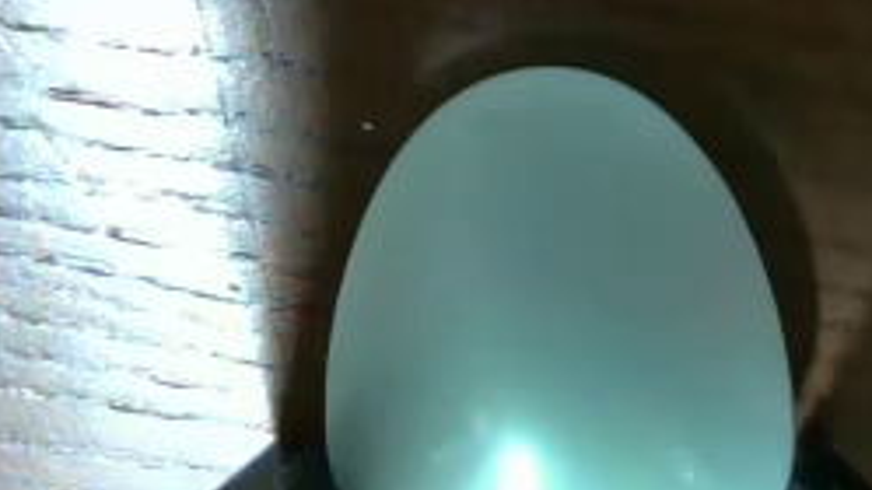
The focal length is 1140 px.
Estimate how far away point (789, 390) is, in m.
0.08
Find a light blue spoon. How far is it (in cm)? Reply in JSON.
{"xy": [558, 355], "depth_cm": 7.4}
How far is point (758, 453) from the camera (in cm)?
8.0
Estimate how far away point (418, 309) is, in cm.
7.6
